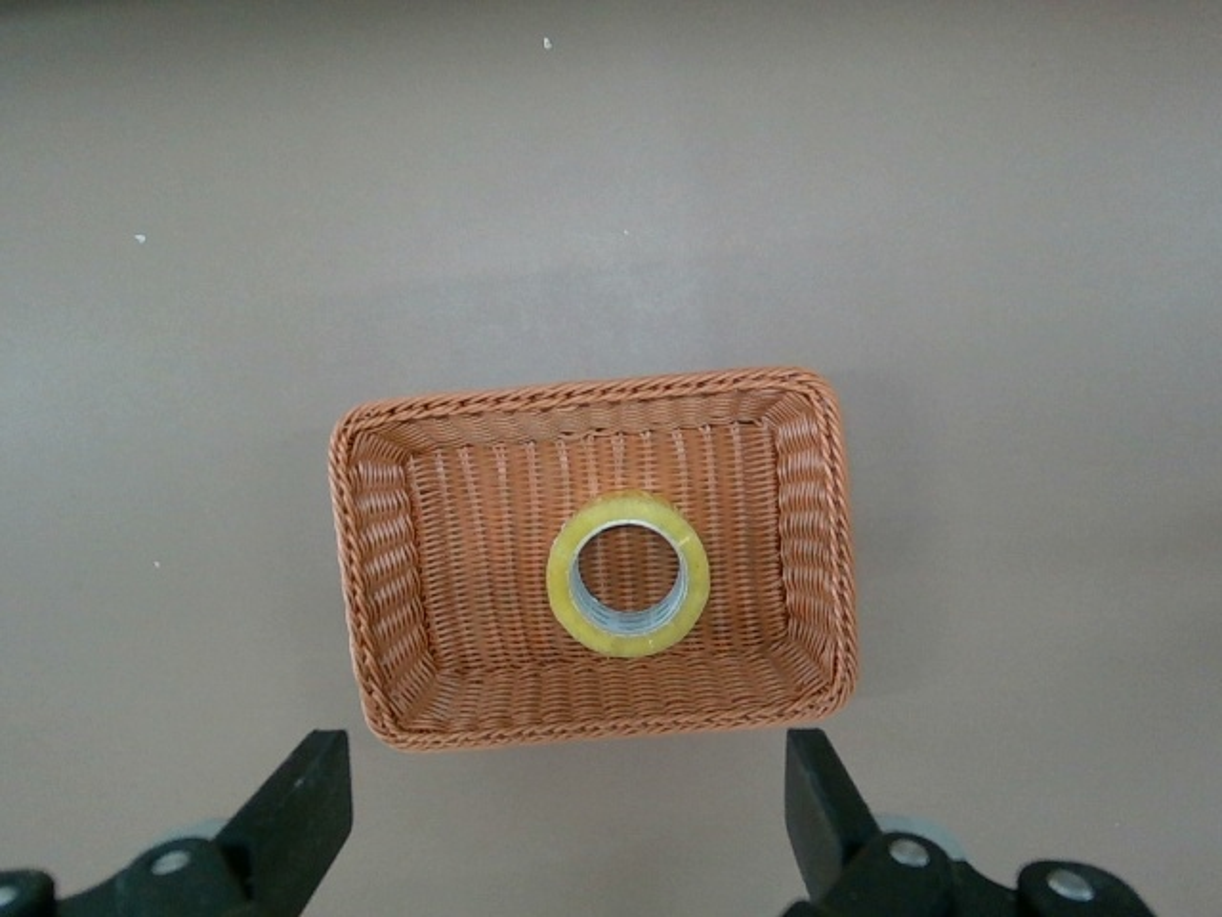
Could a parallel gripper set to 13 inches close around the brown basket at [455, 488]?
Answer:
yes
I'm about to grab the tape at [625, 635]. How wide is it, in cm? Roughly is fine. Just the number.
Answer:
11
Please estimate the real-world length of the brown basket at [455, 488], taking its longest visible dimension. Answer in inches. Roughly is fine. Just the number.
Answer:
13
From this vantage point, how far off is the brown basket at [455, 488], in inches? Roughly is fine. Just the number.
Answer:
22
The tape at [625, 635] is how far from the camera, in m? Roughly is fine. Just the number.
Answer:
0.51
